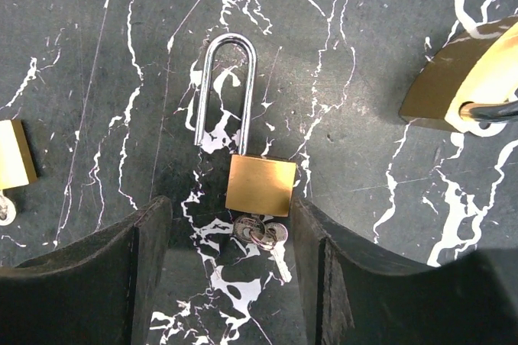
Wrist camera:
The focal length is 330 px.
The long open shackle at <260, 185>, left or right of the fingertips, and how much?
right: 1.4 cm
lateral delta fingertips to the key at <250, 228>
right: 1.0 cm
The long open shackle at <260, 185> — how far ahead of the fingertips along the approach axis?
0.8 cm
